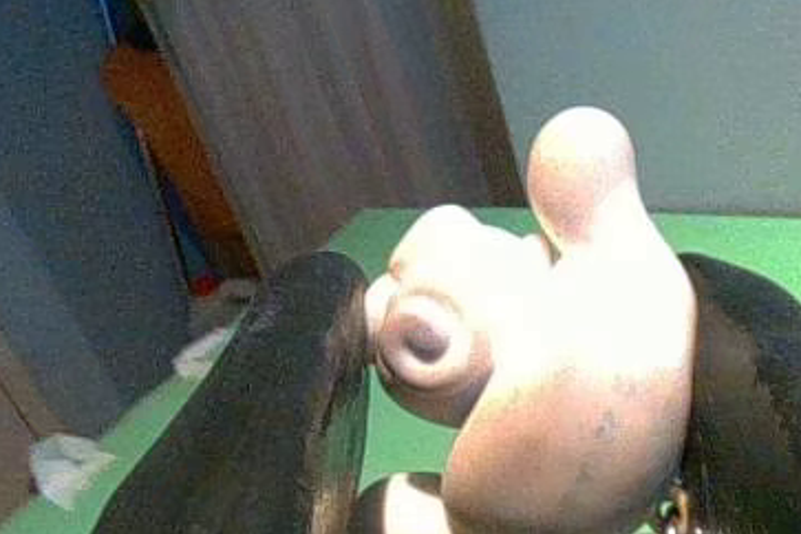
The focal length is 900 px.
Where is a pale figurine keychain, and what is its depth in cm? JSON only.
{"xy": [546, 345], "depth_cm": 8.0}
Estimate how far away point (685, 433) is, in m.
0.082
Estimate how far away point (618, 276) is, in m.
0.082
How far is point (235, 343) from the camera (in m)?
0.081
